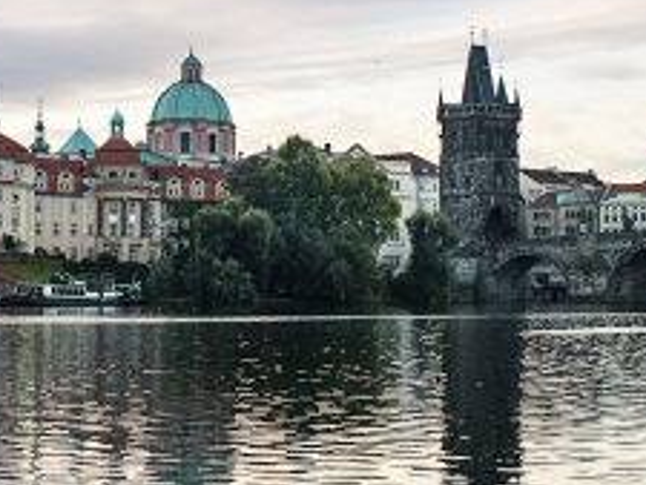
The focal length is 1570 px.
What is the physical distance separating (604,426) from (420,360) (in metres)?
22.9

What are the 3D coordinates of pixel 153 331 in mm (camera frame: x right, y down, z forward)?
(-8359, 4421, 77410)

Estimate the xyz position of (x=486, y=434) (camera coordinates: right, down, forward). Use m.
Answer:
(2.99, 3.56, 29.90)

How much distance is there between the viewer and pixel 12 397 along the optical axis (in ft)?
122

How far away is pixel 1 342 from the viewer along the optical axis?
65.7 m

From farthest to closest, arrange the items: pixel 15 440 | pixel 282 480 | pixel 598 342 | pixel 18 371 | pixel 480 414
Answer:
pixel 598 342, pixel 18 371, pixel 480 414, pixel 15 440, pixel 282 480

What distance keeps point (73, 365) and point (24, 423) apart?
19.0 meters

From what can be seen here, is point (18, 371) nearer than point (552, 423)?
No

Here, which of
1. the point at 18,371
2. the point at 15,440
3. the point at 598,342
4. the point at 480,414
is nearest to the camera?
the point at 15,440

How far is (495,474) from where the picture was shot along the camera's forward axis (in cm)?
2410

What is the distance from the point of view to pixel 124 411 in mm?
33688

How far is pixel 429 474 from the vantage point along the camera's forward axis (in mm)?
23932

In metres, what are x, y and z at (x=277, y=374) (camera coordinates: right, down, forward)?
(-1.35, 3.83, 45.91)

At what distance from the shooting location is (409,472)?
2415cm

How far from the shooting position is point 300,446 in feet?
90.2

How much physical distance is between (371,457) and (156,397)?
41.1 feet

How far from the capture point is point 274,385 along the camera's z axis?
41.5m

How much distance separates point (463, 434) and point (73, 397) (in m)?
11.5

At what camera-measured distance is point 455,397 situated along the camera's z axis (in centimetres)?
3883

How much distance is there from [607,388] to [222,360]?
14625 millimetres

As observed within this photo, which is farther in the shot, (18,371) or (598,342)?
(598,342)

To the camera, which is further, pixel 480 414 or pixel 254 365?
pixel 254 365

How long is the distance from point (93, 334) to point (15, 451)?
4890cm
